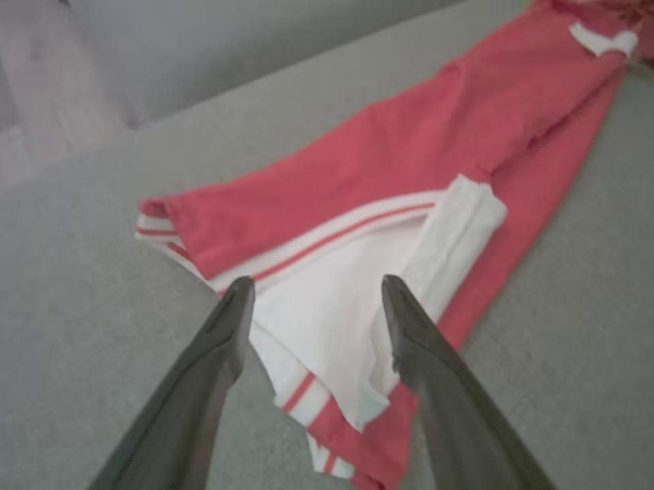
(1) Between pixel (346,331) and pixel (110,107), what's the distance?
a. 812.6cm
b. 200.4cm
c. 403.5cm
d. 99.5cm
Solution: d.
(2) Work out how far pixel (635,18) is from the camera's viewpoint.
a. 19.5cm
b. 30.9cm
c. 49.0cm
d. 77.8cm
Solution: b.
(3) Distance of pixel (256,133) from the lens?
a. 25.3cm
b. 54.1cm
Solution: a.
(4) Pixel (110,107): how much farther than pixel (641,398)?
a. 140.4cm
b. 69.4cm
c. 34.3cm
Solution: b.
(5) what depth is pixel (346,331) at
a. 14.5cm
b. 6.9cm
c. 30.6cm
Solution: a.
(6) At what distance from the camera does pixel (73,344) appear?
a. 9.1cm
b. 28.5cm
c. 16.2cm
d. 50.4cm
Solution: c.
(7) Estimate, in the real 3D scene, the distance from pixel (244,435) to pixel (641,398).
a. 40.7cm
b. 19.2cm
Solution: b.
